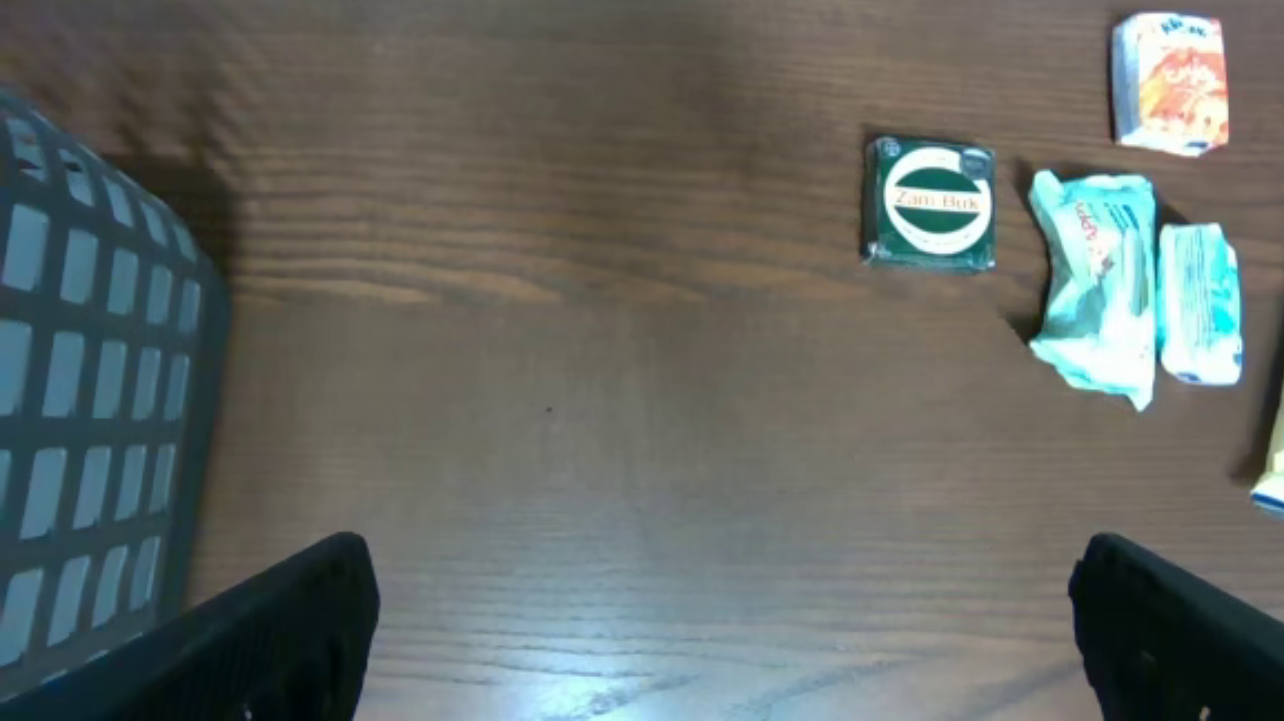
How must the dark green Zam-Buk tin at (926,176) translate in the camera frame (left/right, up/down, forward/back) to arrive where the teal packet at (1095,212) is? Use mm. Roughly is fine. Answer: right: 89 mm; down: 17 mm; forward: 5 mm
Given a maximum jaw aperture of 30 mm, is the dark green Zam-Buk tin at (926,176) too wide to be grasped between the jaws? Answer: yes
